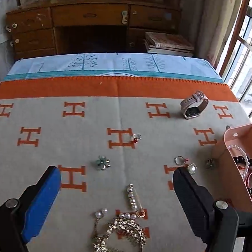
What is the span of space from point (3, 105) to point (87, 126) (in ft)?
0.734

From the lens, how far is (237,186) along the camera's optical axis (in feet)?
0.748

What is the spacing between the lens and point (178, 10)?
0.902m

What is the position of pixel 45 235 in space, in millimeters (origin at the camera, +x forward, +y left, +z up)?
(188, 111, -156)

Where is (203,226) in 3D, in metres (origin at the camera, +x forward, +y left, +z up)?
(0.068, -0.039, -0.049)

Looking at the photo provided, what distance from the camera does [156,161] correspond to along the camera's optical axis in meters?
0.282

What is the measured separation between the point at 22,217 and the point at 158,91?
37.8 centimetres

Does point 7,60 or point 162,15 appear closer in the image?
point 162,15

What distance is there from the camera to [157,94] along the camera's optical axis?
39.0 cm

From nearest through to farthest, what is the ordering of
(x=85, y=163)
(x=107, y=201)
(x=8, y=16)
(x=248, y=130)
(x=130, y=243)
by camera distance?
(x=130, y=243) < (x=107, y=201) < (x=85, y=163) < (x=248, y=130) < (x=8, y=16)

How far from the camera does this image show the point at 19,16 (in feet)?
2.660

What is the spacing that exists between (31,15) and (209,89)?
111.4 cm

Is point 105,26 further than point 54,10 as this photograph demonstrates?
Yes

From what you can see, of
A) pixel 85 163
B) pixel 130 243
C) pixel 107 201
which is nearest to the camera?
pixel 130 243

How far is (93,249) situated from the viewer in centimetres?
18.6

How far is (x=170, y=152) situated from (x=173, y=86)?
0.191 meters

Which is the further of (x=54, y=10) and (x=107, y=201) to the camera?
(x=54, y=10)

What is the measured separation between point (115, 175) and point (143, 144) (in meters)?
0.077

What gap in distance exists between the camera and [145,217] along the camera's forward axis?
0.223m

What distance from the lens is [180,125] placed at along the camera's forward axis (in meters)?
0.338

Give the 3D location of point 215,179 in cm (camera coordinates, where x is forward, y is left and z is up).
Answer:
(26.7, -16.1, -9.4)

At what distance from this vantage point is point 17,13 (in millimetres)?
789

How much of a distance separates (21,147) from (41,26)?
3.333 feet
